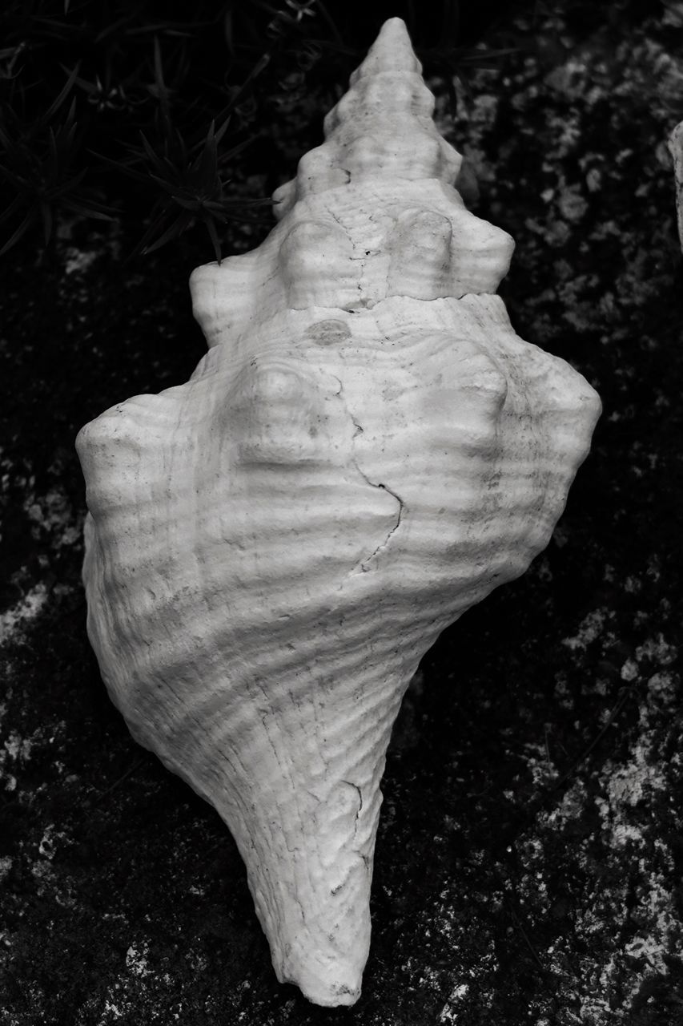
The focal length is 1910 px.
* **the white seashell at pixel (321, 506) range from camera:** 0.524 meters
* **closer one (the point at (292, 644), the point at (66, 239)):** the point at (292, 644)
* **nearest pick (the point at (338, 514), the point at (590, 483)):** the point at (338, 514)
